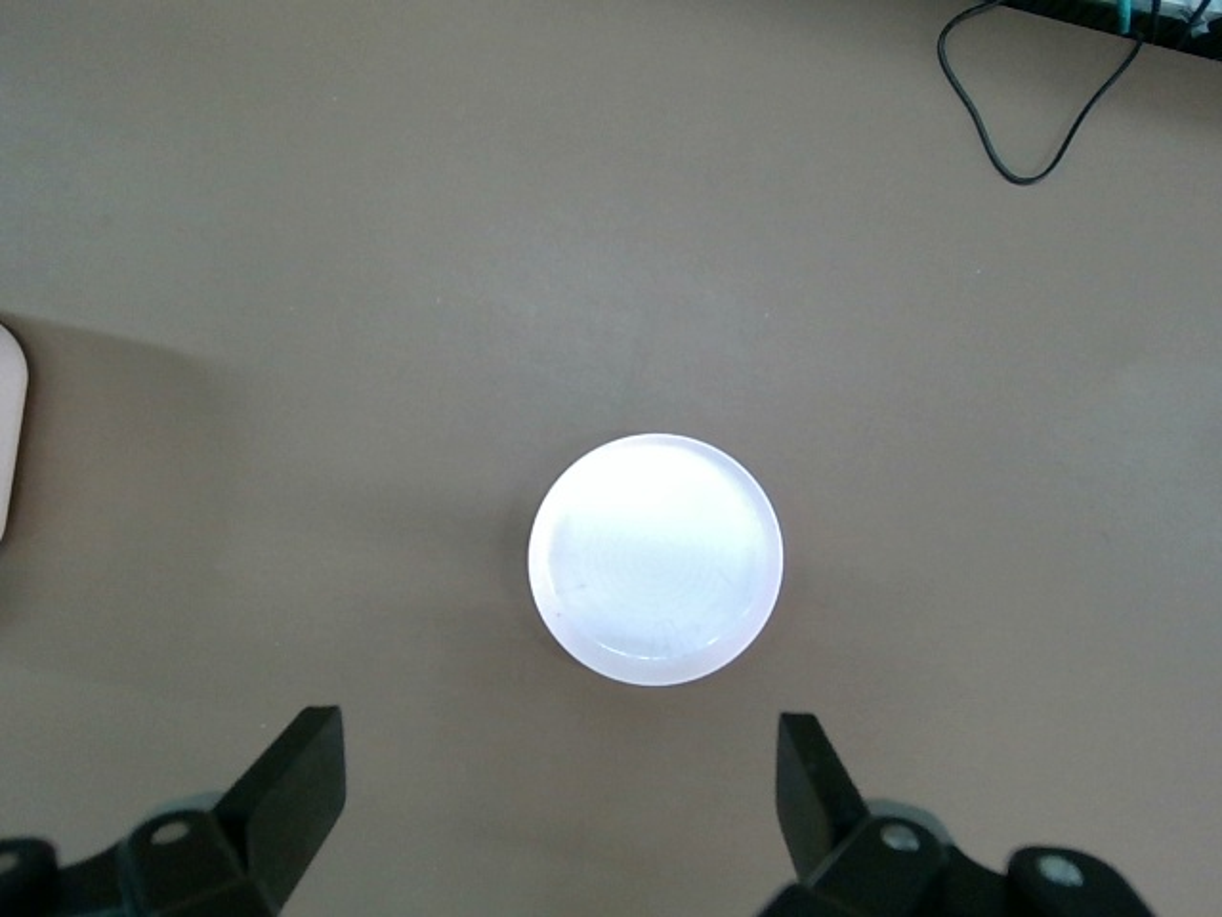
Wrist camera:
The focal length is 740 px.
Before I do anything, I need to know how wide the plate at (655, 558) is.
around 0.183 meters
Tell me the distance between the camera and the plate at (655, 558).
around 0.545 meters
